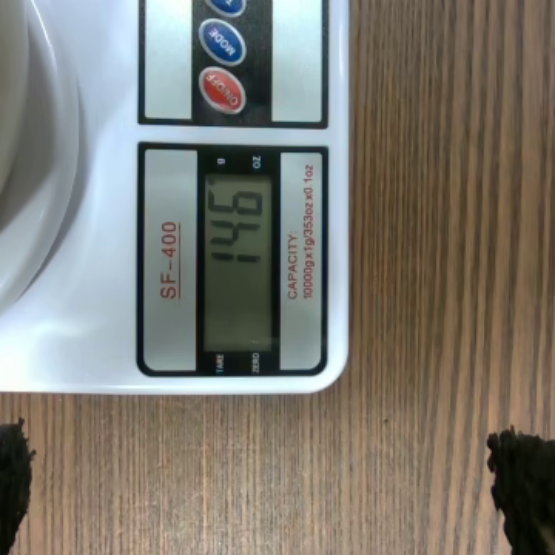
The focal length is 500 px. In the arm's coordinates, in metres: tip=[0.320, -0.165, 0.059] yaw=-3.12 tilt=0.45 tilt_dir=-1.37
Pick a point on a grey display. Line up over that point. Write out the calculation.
Grey display: pixel (236, 199)
Spot straight below the gripper: (287, 390)
Error right in the image ≈ -0.015 m
Error up in the image ≈ 0.055 m
Image right, in the arm's axes = (cos(yaw), sin(yaw)) = (cos(-3.12), sin(-3.12)) = (-1.000, -0.022)
Image up, in the arm's axes = (-sin(yaw), cos(yaw)) = (0.022, -1.000)
Move = error right × image right + error up × image up = -0.015 × (-1.000, -0.022) + 0.055 × (0.022, -1.000) = (0.016, -0.055) m
Target = tip + move = (0.320, -0.165) + (0.016, -0.055) = (0.336, -0.220) m
Distance to move = √(0.016² + (-0.055)²) = 0.057 m
Lined up to begin with (within 0.02 m)? 0.057 ≥ 0.02, so no
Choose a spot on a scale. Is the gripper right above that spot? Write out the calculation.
Scale: pixel (147, 279)
Spot straight below the gripper: (287, 390)
Error right in the image ≈ -0.040 m
Error up in the image ≈ 0.032 m
Image right, in the arm's axes = (cos(yaw), sin(yaw)) = (cos(-3.12), sin(-3.12)) = (-1.000, -0.022)
Image up, in the arm's axes = (-sin(yaw), cos(yaw)) = (0.022, -1.000)
Move = error right × image right + error up × image up = -0.040 × (-1.000, -0.022) + 0.032 × (0.022, -1.000) = (0.041, -0.031) m
Target = tip + move = (0.320, -0.165) + (0.041, -0.031) = (0.361, -0.196) m
Distance to move = √(0.041² + (-0.031)²) = 0.051 m
Lined up (within 0.02 m)? 0.051 ≥ 0.02, so no
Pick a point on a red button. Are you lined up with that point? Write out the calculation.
Red button: pixel (222, 91)
Spot straight below the gripper: (287, 390)
Error right in the image ≈ -0.020 m
Error up in the image ≈ 0.087 m
Image right, in the arm's axes = (cos(yaw), sin(yaw)) = (cos(-3.12), sin(-3.12)) = (-1.000, -0.022)
Image up, in the arm's axes = (-sin(yaw), cos(yaw)) = (0.022, -1.000)
Move = error right × image right + error up × image up = -0.020 × (-1.000, -0.022) + 0.087 × (0.022, -1.000) = (0.022, -0.087) m
Target = tip + move = (0.320, -0.165) + (0.022, -0.087) = (0.342, -0.252) m
Distance to move = √(0.022² + (-0.087)²) = 0.090 m
Lined up (within 0.02 m)? 0.090 ≥ 0.02, so no
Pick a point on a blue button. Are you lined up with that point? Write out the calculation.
Blue button: pixel (222, 43)
Spot straight below the gripper: (287, 390)
Error right in the image ≈ -0.020 m
Error up in the image ≈ 0.102 m
Image right, in the arm's axes = (cos(yaw), sin(yaw)) = (cos(-3.12), sin(-3.12)) = (-1.000, -0.022)
Image up, in the arm's axes = (-sin(yaw), cos(yaw)) = (0.022, -1.000)
Move = error right × image right + error up × image up = -0.020 × (-1.000, -0.022) + 0.102 × (0.022, -1.000) = (0.022, -0.102) m
Target = tip + move = (0.320, -0.165) + (0.022, -0.102) = (0.342, -0.267) m
Distance to move = √(0.022² + (-0.102)²) = 0.104 m
Lined up (within 0.02 m)? 0.104 ≥ 0.02, so no
